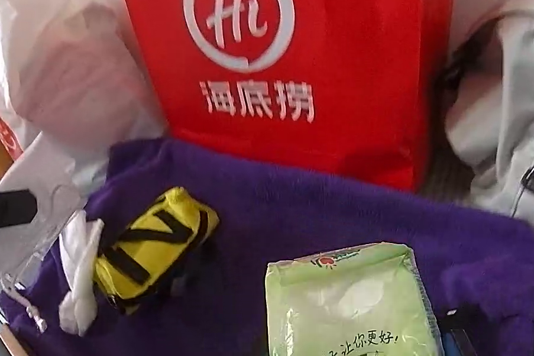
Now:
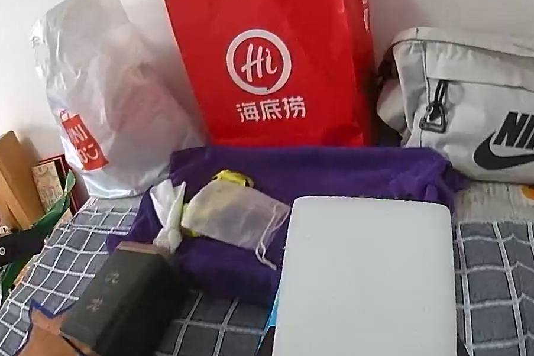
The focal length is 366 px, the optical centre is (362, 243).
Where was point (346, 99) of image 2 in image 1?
[395, 104]
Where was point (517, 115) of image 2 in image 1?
out of view
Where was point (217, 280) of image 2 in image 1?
out of view
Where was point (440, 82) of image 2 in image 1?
out of view
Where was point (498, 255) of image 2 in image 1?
out of view
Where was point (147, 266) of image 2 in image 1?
out of view
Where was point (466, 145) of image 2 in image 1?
out of view
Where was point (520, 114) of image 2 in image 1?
out of view
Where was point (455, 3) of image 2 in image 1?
out of view
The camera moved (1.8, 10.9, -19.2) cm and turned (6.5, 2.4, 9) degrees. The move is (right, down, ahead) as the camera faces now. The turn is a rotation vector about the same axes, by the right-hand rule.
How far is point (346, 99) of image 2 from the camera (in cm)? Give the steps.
In image 1: (395, 104)
Lens distortion: too large to triangulate
Depth ≈ 41.0 cm
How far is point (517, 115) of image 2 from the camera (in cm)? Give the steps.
In image 1: out of view, so can't triangulate
Depth ≈ 36.1 cm
